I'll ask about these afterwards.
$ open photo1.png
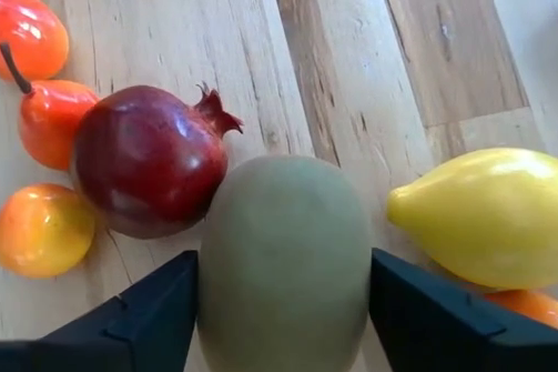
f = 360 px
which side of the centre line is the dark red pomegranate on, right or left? left
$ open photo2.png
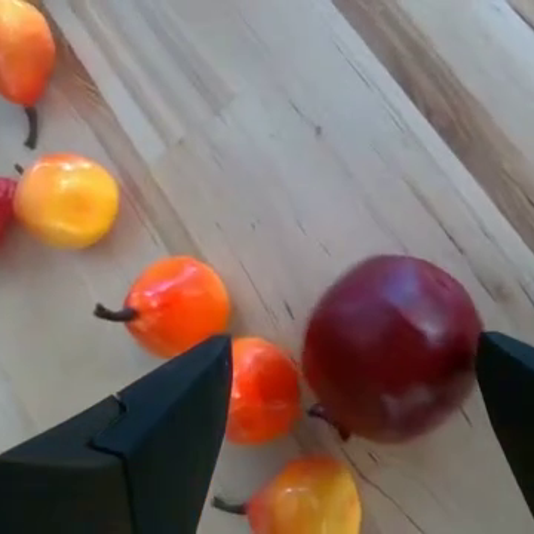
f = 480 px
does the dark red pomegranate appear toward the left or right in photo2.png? right
